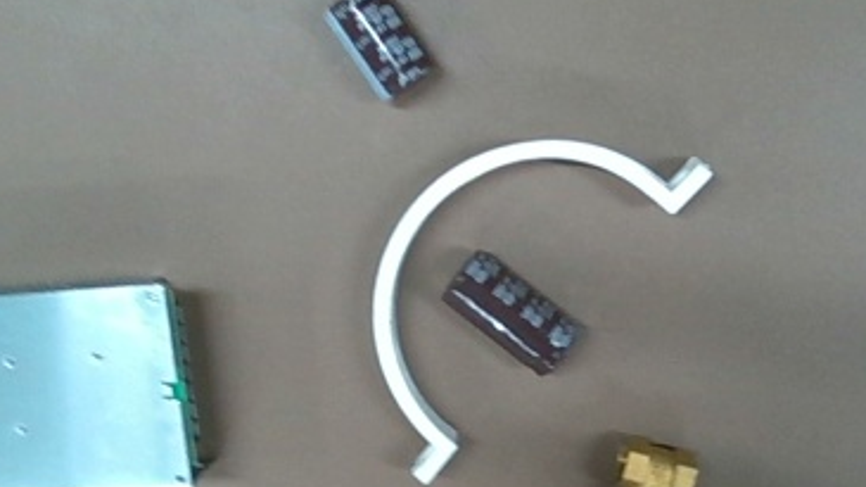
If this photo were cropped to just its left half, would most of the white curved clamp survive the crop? no
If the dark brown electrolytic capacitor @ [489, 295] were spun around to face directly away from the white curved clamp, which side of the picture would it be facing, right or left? left
